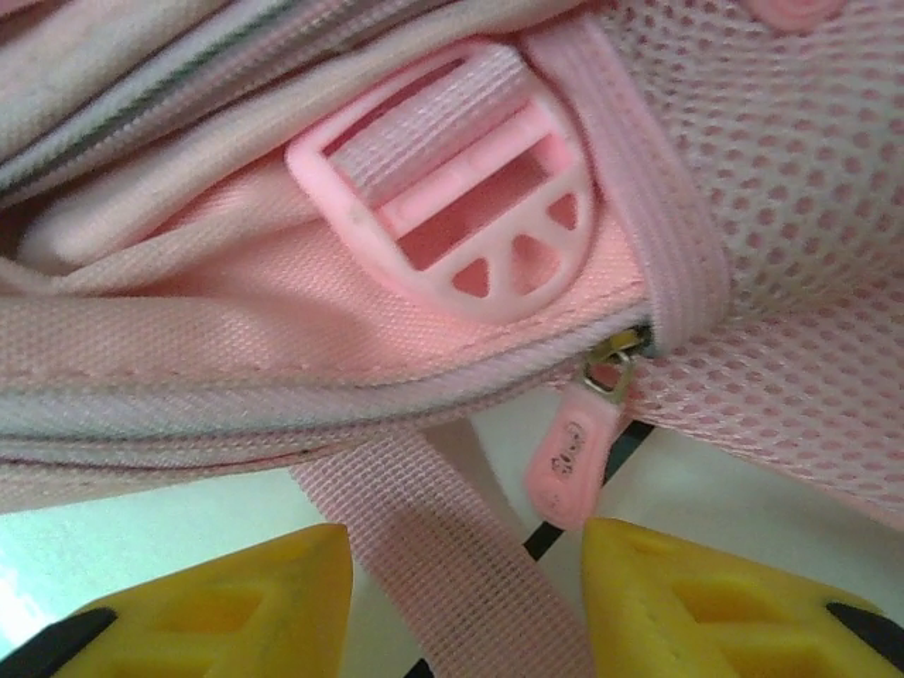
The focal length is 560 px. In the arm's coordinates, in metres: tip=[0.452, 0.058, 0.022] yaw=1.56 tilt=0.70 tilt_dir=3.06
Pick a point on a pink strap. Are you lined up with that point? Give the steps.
Pink strap: at (403, 510)
Going straight down, the gripper lands at: (461, 545)
Gap right in the picture ≈ -0.010 m
Gap up in the picture ≈ 0.006 m
Picture right, in the arm's axes = (cos(yaw), sin(yaw)) = (cos(1.56), sin(1.56)) = (0.011, 1.000)
Picture up, in the arm's axes = (-sin(yaw), cos(yaw)) = (-1.000, 0.011)
Move = gap right * picture right + gap up * picture up = -0.010 * (0.011, 1.000) + 0.006 * (-1.000, 0.011) = (-0.006, -0.010) m
New position = tip + move = (0.452, 0.058) + (-0.006, -0.010) = (0.446, 0.048) m
Length of the move = sqrt((-0.006)^2 + (-0.010)^2) = 0.012 m
Lined up (within 0.02 m)? 0.012 < 0.02, so yes
